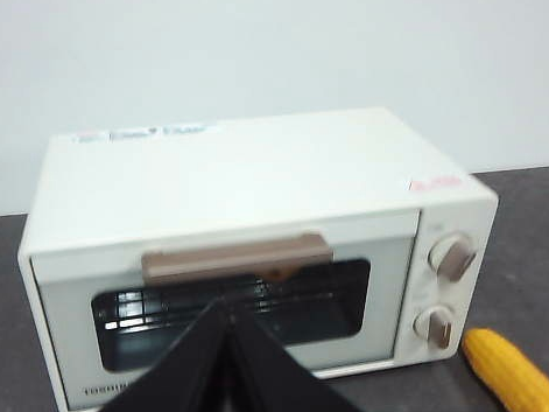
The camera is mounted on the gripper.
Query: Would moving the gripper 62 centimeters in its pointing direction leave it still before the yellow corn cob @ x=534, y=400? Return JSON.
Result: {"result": false}
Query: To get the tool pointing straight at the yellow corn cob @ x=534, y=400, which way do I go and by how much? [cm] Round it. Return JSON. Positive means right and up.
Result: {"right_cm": 26, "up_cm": -23}
